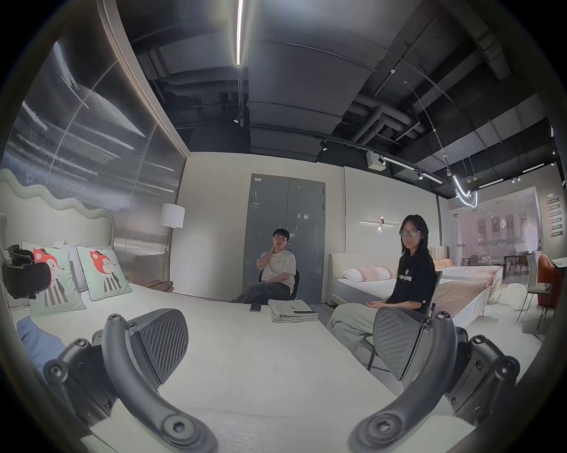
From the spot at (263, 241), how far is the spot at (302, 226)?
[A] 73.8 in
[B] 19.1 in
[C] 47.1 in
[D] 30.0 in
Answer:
D
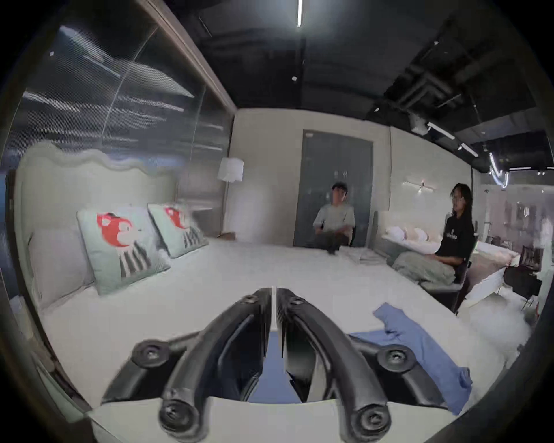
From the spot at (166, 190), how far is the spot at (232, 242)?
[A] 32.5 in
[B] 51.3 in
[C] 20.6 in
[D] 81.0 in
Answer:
A
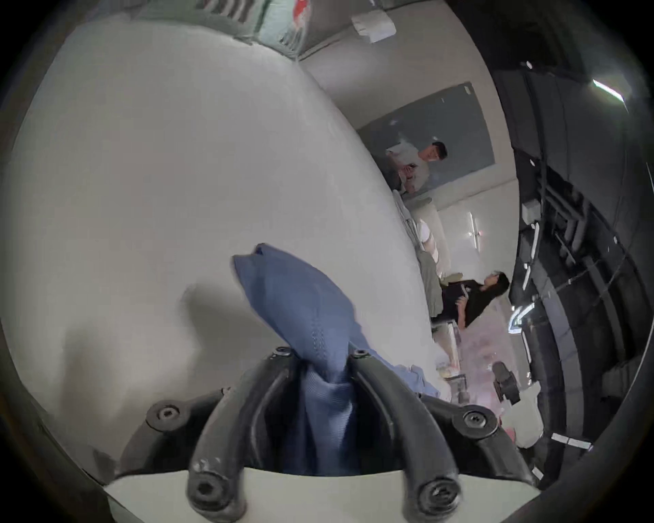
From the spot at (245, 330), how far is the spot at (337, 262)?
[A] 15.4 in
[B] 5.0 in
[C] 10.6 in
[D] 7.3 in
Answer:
D
